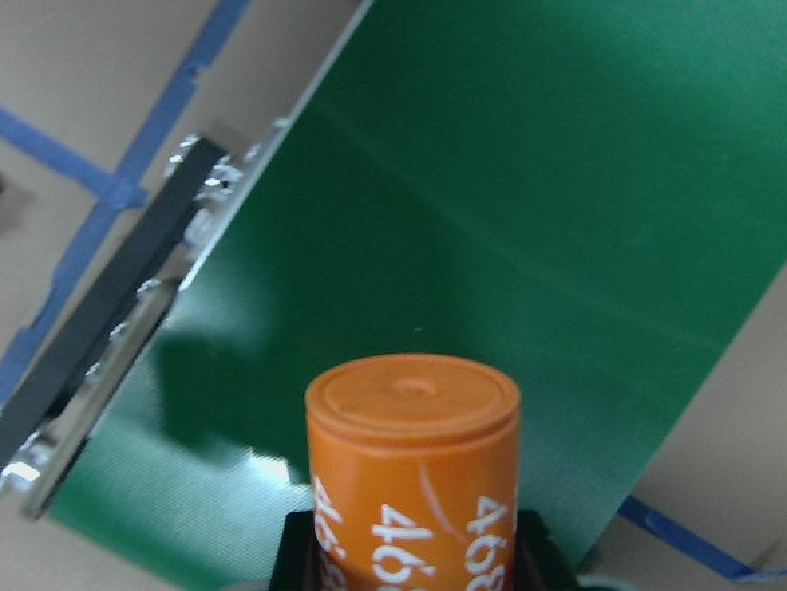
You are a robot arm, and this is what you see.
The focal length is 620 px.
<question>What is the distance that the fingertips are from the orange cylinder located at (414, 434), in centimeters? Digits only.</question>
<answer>5.5</answer>
